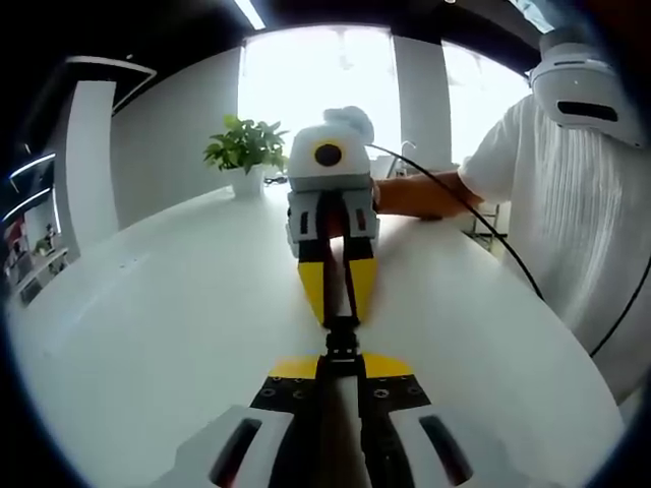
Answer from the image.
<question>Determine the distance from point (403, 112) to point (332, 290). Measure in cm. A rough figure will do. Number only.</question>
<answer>222</answer>
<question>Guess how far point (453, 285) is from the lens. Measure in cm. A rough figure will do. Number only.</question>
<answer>20</answer>
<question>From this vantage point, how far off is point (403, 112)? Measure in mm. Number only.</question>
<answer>1729</answer>
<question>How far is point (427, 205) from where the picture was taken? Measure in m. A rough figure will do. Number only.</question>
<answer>0.34</answer>
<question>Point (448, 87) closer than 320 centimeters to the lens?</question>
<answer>yes</answer>
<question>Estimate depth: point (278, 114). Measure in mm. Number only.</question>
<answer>1816</answer>
